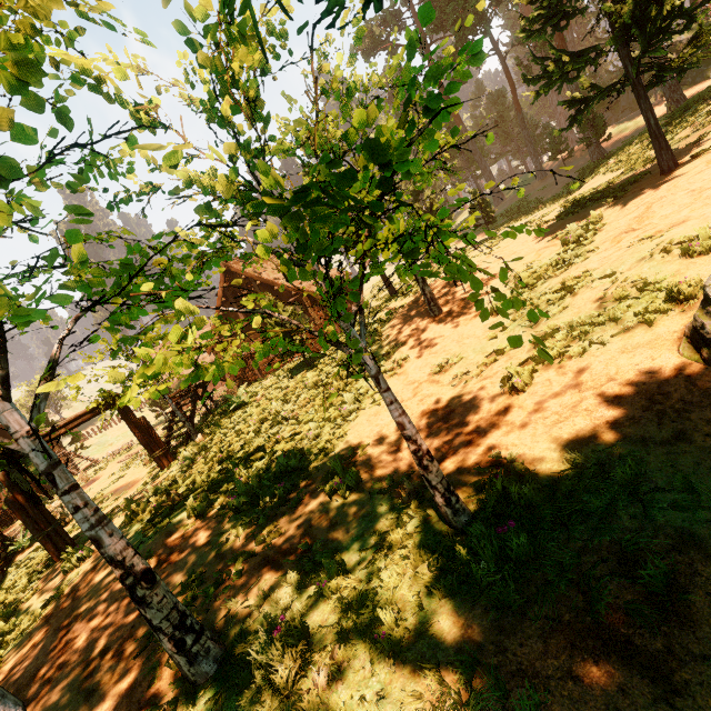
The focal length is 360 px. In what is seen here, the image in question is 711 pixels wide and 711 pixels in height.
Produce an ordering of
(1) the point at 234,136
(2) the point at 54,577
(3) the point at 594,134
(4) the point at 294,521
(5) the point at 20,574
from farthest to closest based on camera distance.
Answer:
1. (3) the point at 594,134
2. (5) the point at 20,574
3. (2) the point at 54,577
4. (4) the point at 294,521
5. (1) the point at 234,136

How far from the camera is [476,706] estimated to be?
7.93ft

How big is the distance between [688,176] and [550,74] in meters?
4.72

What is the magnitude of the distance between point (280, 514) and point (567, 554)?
4831 mm

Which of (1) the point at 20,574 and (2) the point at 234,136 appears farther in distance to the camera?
(1) the point at 20,574

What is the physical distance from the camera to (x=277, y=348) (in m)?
3.15

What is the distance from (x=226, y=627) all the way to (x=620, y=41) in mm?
15394

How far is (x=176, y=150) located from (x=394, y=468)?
216 inches

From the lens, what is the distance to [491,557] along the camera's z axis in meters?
3.28

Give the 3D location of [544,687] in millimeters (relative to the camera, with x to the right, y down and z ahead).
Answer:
(1255, 2197, 2355)

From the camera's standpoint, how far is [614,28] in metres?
9.67

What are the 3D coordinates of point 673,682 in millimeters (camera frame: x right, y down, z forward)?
(1875, 1927, 2094)

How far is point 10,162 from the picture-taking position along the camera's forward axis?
256 centimetres

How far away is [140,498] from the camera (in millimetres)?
11789

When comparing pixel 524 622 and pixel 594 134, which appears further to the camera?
pixel 594 134

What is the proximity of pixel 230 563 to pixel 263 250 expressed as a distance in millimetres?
5348

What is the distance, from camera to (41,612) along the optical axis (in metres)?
7.94

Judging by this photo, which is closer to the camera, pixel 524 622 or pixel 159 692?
pixel 524 622

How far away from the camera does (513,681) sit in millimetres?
2463

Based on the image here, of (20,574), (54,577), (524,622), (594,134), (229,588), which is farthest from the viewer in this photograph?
(594,134)

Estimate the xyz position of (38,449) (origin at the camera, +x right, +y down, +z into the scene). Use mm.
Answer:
(-3133, 927, 3512)

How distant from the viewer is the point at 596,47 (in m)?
9.92

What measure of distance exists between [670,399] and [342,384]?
26.2 feet
